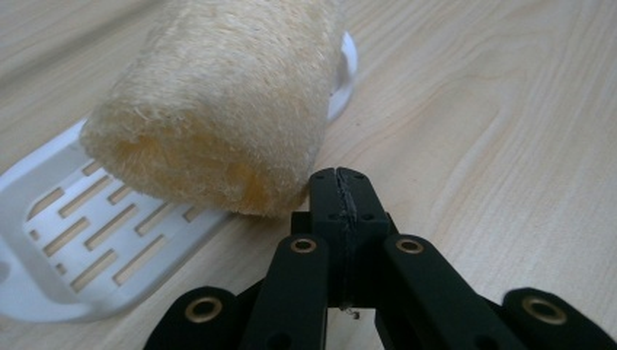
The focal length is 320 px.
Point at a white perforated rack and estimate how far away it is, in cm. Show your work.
Position in the image: (96, 239)
Edge pixels: (16, 165), (145, 295)
Span in pixels = √((145 − 16)² + (295 − 165)²) = 183 px
Physical span ≈ 6.7 cm
Distance from the camera = focal length × physical span ÷ span in pixels = 320 × 6.7 ÷ 183 = 11.7 cm
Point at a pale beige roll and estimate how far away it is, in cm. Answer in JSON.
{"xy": [204, 127], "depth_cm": 7.8}
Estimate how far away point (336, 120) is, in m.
0.146
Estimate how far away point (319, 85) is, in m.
0.092
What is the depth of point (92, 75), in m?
0.153
